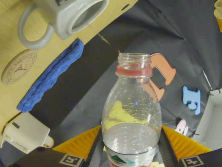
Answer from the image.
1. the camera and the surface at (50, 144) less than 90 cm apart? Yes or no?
yes
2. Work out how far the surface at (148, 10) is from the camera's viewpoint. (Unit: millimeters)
approximately 958 mm
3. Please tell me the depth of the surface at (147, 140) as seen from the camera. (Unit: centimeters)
approximately 10.9 cm
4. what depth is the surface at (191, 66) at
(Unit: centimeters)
approximately 113.1 cm
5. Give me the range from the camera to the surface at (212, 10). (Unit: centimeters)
approximately 59.1 cm
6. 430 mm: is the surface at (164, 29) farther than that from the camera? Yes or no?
yes
